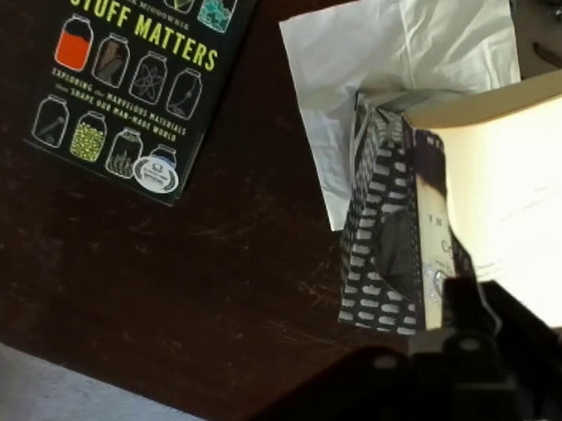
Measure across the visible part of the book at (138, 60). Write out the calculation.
Real size ≈ 15.1 cm
Endpoints: (56, 28), (221, 92)
Size in the image = sqrt((221 - 56)^2 + (92 - 28)^2) = 177 px
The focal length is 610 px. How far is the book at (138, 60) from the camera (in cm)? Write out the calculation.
Distance = focal length * real size / size in the image = 610 * 15.1 / 177 = 52.0 cm
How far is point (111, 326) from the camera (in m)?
0.65
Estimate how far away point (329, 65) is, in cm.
55.5
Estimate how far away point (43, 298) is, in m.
0.64
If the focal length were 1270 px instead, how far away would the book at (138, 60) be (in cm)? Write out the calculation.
Distance = focal length * real size / size in the image = 1270 * 15.1 / 177 = 108.3 cm
